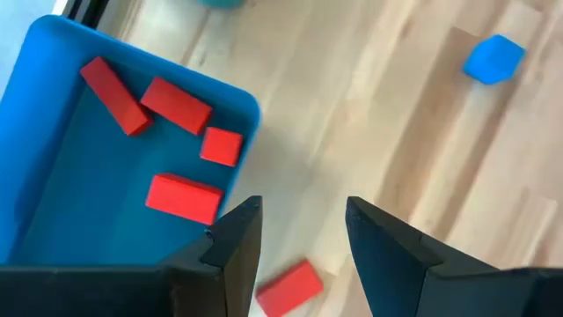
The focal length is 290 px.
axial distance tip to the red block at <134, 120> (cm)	16
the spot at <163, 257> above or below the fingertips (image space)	below
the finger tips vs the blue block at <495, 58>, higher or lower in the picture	lower
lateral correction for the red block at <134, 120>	left
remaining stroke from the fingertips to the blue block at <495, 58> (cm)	17
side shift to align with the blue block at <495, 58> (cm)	18 right
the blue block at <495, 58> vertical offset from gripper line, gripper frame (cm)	6 up
